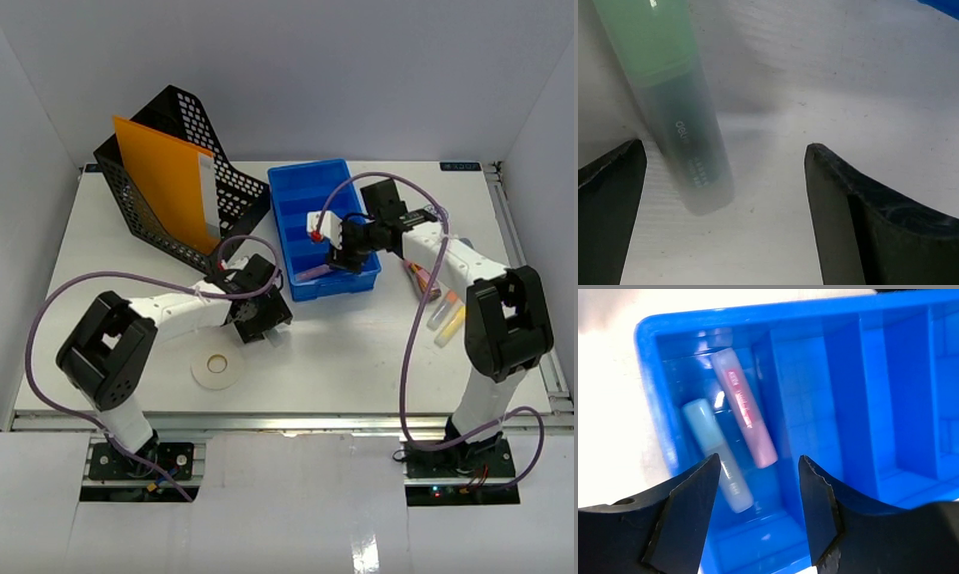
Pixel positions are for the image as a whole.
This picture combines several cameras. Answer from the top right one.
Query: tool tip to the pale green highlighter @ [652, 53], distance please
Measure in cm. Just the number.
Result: 5.0
